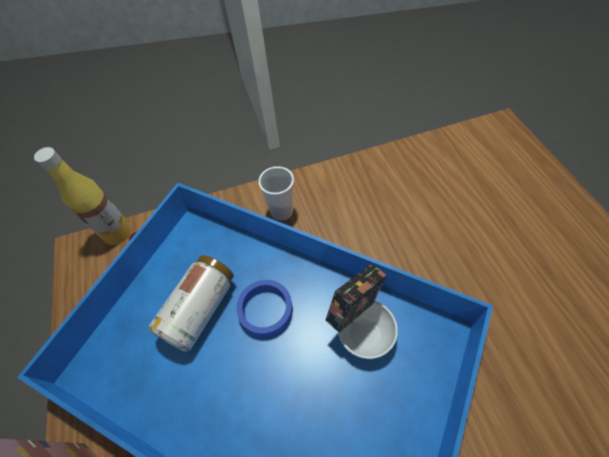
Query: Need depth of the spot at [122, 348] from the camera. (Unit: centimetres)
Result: 63.0 centimeters
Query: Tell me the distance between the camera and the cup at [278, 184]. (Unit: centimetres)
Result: 73.0 centimeters
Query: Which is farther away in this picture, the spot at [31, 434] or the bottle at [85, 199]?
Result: The spot at [31, 434]
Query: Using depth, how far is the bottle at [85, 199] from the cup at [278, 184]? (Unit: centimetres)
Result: 34.1 centimeters
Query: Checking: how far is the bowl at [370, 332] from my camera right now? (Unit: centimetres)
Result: 61.8 centimeters
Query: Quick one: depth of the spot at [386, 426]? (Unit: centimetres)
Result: 54.8 centimeters
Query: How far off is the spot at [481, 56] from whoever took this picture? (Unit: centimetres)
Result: 238.9 centimeters
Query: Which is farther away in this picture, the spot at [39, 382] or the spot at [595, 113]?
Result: The spot at [595, 113]
